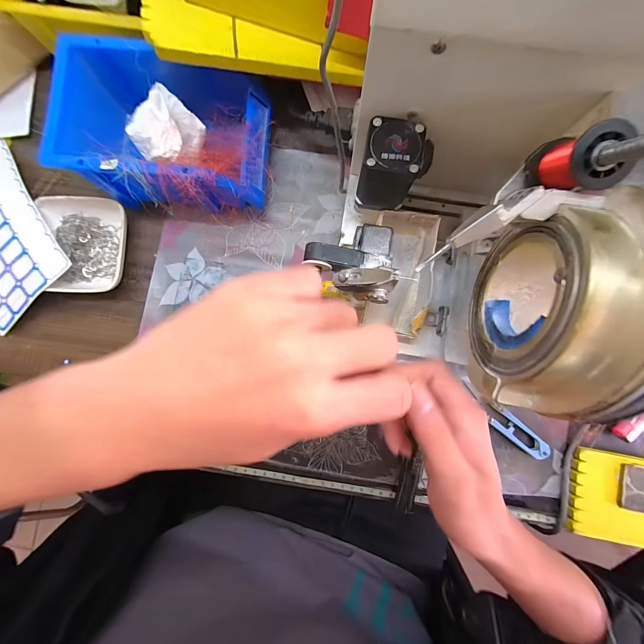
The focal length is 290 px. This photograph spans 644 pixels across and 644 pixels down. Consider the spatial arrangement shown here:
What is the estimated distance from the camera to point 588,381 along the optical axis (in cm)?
13.3

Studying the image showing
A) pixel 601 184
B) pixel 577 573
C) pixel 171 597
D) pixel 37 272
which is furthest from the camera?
pixel 37 272

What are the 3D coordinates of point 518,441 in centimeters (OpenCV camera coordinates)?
(19.8, 12.1, 29.6)

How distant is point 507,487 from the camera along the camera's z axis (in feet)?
0.989

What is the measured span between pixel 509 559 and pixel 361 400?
0.525ft

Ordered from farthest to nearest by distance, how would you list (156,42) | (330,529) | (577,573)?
(330,529), (156,42), (577,573)

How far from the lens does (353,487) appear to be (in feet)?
0.986

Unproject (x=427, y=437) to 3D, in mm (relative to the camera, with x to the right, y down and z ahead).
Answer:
(61, 67, 169)

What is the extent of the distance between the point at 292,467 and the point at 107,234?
0.320 m

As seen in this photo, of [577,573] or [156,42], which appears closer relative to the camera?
[577,573]

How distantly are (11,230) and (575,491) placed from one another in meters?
0.626

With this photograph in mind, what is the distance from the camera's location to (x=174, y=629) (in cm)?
24.4

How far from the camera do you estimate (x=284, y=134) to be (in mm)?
333

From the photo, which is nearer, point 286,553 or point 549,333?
point 549,333

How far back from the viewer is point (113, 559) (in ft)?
0.819

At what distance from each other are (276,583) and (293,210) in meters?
0.399

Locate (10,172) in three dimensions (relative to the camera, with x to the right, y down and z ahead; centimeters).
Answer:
(-33.1, -15.8, 31.2)

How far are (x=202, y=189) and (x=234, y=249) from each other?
82 mm

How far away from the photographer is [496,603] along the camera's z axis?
225 mm

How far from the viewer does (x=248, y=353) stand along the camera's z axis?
0.112 metres

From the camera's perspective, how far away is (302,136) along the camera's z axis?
0.333 meters

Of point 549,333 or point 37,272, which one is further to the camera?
point 37,272

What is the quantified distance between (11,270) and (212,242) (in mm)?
203
